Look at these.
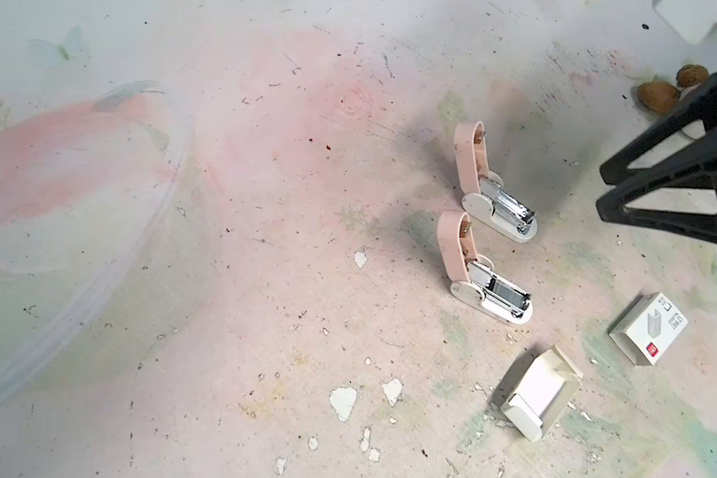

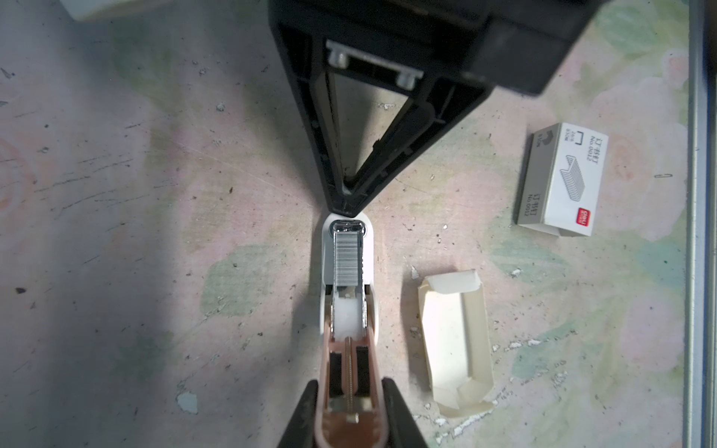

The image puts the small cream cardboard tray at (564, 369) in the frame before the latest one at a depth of 0.361 m.
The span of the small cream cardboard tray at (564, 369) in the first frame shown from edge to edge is 0.039 m.
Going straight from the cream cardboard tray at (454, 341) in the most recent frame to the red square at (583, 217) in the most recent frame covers 0.096 m.
